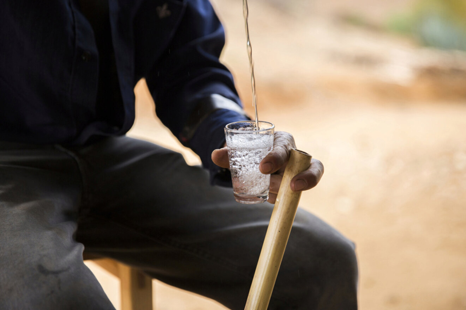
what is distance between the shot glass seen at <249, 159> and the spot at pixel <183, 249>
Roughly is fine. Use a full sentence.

The segment joining the shot glass seen at <249, 159> and the spot at pixel <183, 249> has a length of 0.17 m.

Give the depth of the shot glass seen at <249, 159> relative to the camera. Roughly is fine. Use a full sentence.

The shot glass seen at <249, 159> has a depth from the camera of 0.65 m.

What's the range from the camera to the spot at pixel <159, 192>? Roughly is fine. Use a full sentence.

Looking through the camera, the spot at pixel <159, 192> is about 0.80 m away.

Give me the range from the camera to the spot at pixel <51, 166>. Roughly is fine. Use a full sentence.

The spot at pixel <51, 166> is at a depth of 0.77 m.

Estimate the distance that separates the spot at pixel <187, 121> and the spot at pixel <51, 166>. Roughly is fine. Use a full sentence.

The spot at pixel <187, 121> and the spot at pixel <51, 166> sit about 0.17 m from each other.

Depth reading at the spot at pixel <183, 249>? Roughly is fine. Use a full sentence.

In this image, the depth of the spot at pixel <183, 249> is roughly 0.76 m.

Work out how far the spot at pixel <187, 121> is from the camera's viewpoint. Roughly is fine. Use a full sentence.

From the lens, the spot at pixel <187, 121> is about 0.84 m away.

